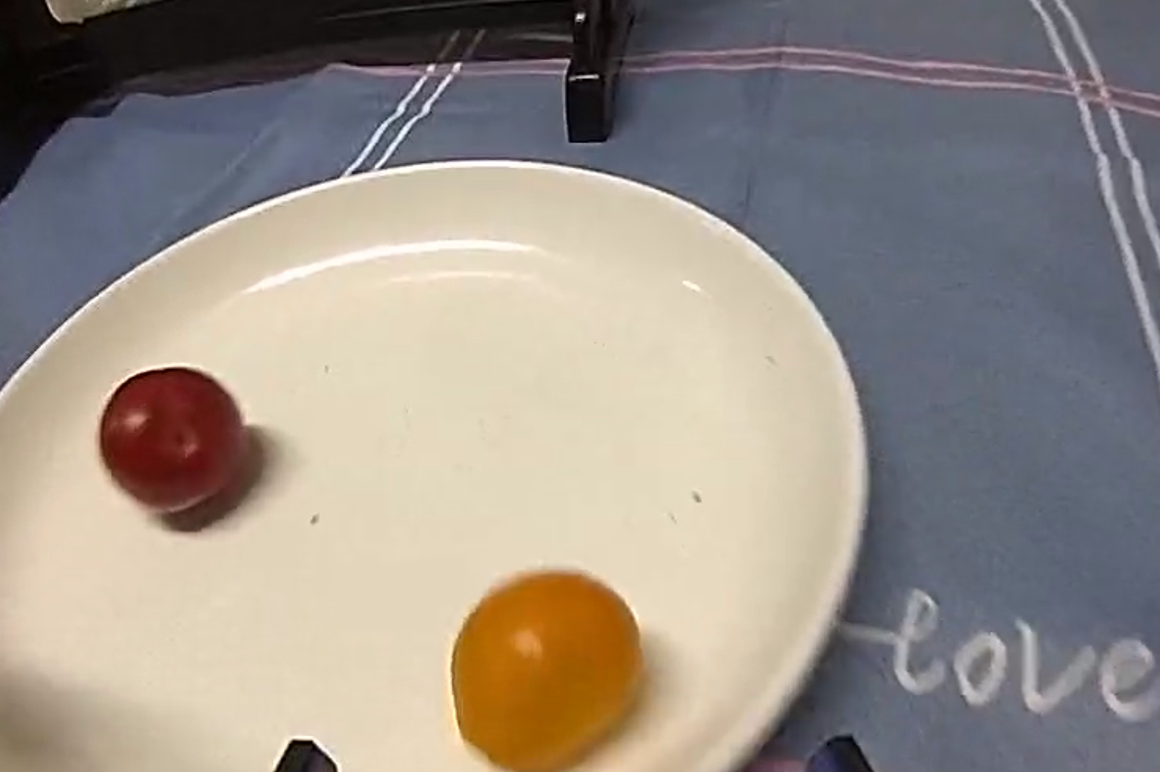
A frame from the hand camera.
Q: If you sort the glossy red tomato-like fruit seen at (175,435) and the orange fruit seen at (550,648) by negative x ascending, which is at index 0, the glossy red tomato-like fruit seen at (175,435) or the orange fruit seen at (550,648)?
A: the orange fruit
Q: Suppose I flip the picture like a mirror. Where does the orange fruit seen at (550,648) land relative to the glossy red tomato-like fruit seen at (175,435): right or left?
A: left
Q: Which of the glossy red tomato-like fruit seen at (175,435) or the white oval plate seen at (488,371) would leave less free room in a box after being packed?
A: the white oval plate
